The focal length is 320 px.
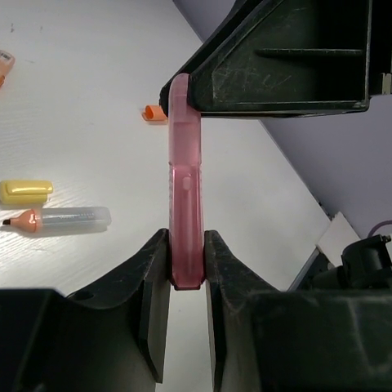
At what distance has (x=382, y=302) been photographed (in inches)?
1.34

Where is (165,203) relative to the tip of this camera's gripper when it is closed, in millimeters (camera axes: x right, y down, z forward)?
(-37, -8, 277)

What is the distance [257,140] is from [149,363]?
651 millimetres

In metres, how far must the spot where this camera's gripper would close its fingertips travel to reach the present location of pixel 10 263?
0.207

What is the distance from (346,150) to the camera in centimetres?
71.0

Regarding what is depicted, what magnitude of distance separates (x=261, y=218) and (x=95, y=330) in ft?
1.728

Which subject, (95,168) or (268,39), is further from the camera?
(95,168)

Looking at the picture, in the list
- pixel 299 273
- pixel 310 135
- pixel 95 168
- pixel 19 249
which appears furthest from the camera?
pixel 310 135

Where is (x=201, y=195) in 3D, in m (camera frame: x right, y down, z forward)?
(0.002, 0.000, 0.125)

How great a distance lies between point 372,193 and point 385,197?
2.7 cm

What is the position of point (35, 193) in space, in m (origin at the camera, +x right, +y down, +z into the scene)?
(-0.154, -0.003, 0.308)

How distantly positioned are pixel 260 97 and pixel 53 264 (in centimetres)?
25.7

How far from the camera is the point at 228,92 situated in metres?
0.120

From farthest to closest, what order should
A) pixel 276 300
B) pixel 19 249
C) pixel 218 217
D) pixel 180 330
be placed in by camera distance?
1. pixel 218 217
2. pixel 19 249
3. pixel 180 330
4. pixel 276 300

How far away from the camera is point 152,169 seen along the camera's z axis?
44.5 cm

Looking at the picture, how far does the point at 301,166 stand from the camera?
0.781 metres

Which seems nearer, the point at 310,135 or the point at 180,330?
the point at 180,330

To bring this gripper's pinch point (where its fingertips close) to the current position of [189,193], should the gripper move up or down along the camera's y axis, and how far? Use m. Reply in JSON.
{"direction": "up", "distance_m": 0.019}

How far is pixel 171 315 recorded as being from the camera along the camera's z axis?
9.4cm

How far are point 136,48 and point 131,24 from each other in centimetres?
6.8

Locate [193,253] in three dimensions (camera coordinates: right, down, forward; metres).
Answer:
(-0.001, 0.022, 0.119)

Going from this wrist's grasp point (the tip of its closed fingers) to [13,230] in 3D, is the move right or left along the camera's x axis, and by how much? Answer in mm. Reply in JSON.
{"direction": "left", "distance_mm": 164}

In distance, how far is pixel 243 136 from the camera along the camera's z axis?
2.151ft

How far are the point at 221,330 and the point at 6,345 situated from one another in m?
0.021

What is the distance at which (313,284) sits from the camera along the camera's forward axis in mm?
509

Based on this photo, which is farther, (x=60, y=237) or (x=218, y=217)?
(x=218, y=217)

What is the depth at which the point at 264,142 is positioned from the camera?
70.3 centimetres
